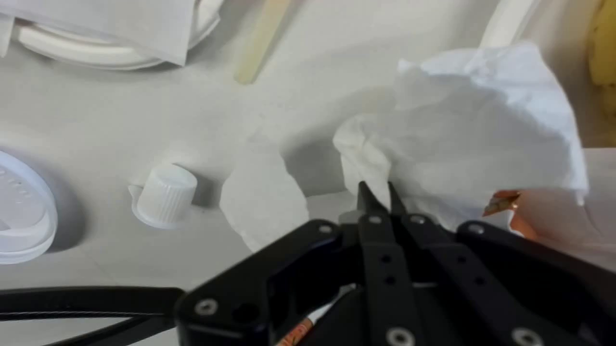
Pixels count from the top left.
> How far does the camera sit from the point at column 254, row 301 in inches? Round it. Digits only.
3
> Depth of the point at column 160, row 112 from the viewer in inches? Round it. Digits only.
8
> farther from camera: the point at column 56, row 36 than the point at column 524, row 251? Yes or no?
Yes
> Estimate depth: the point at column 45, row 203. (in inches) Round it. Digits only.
9
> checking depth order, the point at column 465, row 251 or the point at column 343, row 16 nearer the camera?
point at column 465, row 251
